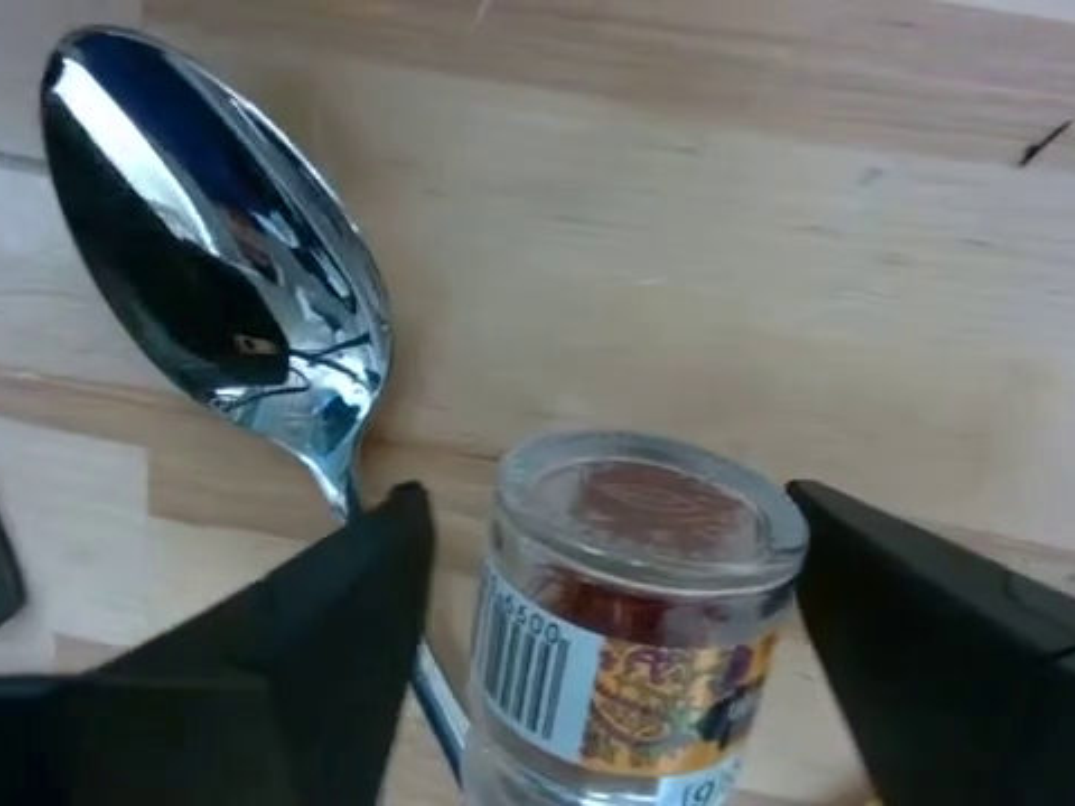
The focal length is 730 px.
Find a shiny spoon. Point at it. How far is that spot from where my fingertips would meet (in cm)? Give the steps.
Where the fingertips would meet: pixel (626, 524), depth: about 10.9 cm
Shiny spoon: pixel (220, 254), depth: about 9.4 cm
Forward = object depth - fingertip depth = 9.4 - 10.9 = -1.5 cm
Right of the fingertips: about -5.4 cm
Down from the fingertips: about -3.7 cm
Straight-line distance = sqrt(forward^2 + right^2 + down^2) = sqrt((-1.5)^2 + (-5.4)^2 + (-3.7)^2) = 6.7 cm
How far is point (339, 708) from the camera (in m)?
0.071
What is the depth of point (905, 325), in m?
0.107
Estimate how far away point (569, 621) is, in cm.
8.2
